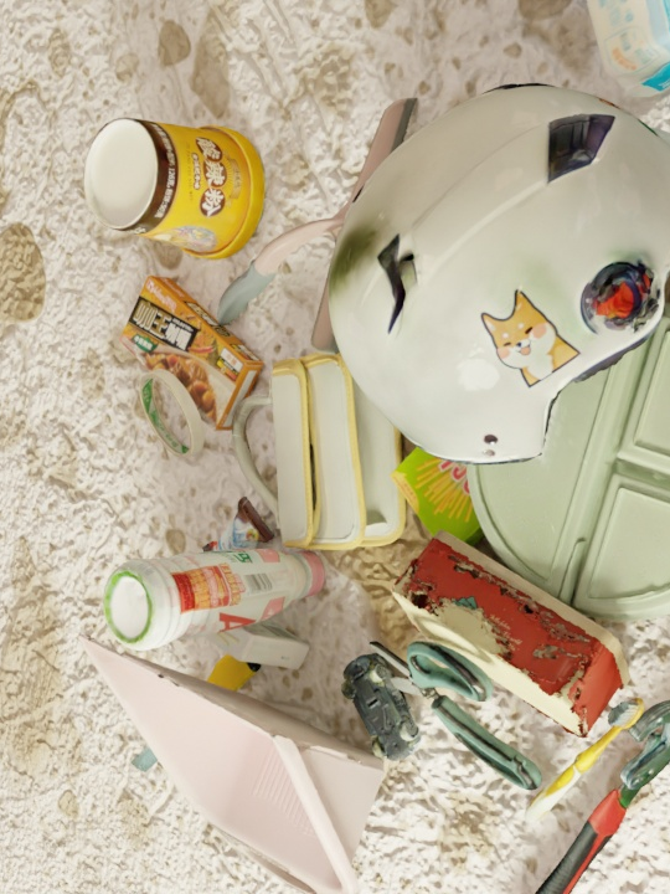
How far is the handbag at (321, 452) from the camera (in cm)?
96.1
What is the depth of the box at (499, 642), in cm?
82.3
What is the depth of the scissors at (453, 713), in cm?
85.7
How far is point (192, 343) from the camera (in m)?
1.036
